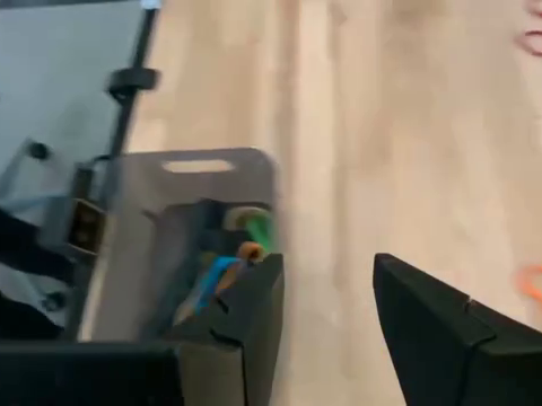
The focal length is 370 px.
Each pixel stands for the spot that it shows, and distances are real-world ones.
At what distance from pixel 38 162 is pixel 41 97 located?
33.7 centimetres

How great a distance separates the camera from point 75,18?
176.5cm

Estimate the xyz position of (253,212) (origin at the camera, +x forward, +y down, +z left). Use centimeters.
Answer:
(32.6, 0.9, 1.5)

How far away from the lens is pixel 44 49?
170.9 cm

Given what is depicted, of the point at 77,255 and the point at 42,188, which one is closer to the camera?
the point at 77,255

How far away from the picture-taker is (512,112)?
0.343 meters

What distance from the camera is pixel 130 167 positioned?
29.9 cm

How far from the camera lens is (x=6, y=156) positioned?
4.822ft

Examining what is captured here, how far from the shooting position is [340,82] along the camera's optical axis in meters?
0.389

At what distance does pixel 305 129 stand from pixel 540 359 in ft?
1.125

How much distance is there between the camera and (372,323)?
288 mm

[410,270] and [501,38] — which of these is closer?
[410,270]

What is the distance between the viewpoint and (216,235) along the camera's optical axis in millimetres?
300

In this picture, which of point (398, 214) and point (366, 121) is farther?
point (366, 121)

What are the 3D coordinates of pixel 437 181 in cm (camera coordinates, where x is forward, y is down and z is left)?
(32.7, -2.0, -15.3)

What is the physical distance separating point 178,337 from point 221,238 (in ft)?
0.793

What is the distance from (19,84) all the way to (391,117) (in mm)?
1810

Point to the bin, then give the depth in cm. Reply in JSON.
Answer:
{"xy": [190, 192], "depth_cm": 34.0}
